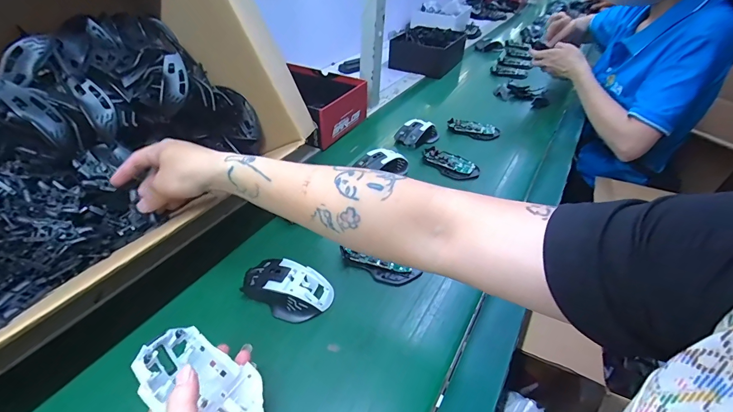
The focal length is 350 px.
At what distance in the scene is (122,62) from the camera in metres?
0.475

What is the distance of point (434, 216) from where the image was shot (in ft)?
1.034

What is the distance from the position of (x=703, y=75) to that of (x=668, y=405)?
0.778m

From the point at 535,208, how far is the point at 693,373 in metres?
0.128

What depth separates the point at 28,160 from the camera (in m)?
0.412

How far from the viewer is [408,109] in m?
1.125

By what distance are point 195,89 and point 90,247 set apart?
269mm

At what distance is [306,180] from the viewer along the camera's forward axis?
1.136 feet

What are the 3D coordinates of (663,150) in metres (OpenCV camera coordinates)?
(0.738, -0.138, 0.881)

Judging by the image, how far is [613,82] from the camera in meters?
0.842

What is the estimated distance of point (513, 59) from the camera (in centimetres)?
122.1

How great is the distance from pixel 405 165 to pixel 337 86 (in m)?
0.294

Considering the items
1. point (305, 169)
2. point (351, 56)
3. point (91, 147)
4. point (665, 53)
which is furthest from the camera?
point (351, 56)

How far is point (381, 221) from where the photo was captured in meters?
0.323

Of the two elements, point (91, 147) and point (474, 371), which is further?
point (91, 147)

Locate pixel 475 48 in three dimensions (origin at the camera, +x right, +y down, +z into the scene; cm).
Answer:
(40.0, -57.9, 130.1)

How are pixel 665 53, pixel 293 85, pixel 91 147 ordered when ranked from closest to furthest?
pixel 91 147
pixel 293 85
pixel 665 53

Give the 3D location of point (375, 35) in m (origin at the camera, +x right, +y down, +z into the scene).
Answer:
(0.020, -0.376, 0.775)

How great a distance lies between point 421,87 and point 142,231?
853 mm

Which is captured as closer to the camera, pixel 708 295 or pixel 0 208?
pixel 708 295

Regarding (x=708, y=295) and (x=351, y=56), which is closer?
(x=708, y=295)

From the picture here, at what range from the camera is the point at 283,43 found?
1.103 metres

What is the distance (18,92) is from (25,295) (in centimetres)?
23.4
